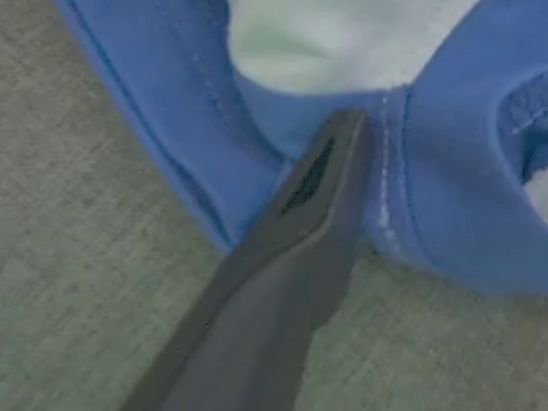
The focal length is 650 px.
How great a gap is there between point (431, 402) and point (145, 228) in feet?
0.18

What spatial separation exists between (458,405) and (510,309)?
0.061 ft

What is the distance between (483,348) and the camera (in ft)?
0.39

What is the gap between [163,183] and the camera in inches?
4.73

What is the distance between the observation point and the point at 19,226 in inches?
4.74

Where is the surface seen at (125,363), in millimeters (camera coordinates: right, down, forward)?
(-22, 24, 116)

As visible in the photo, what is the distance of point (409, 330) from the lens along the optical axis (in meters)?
0.12

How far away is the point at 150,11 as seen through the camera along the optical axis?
0.13 m

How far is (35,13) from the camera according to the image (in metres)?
0.13

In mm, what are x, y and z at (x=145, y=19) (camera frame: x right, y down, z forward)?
(-24, -35, 128)

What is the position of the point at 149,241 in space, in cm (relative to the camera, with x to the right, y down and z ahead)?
(-1.9, 0.5, 11.9)

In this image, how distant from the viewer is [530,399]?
116mm

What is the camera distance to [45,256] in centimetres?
11.9

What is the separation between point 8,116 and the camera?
12.4 cm
